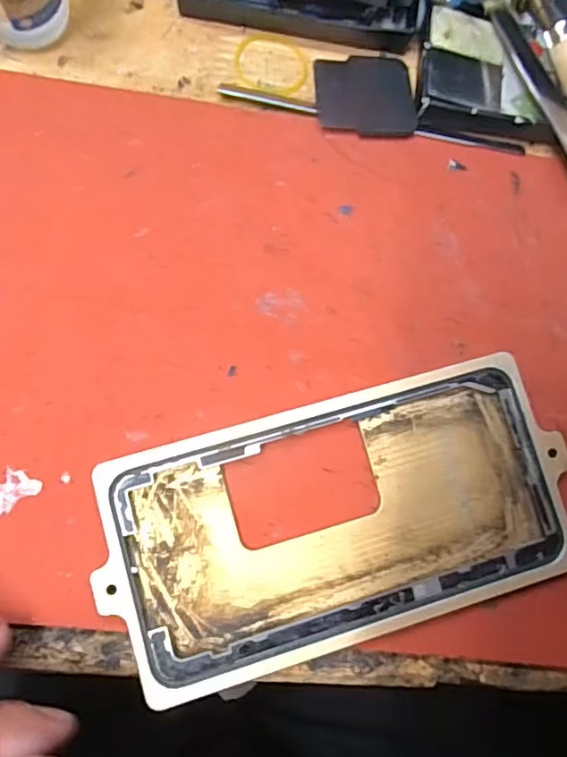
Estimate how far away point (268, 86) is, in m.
0.238
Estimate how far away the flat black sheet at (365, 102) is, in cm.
23.5
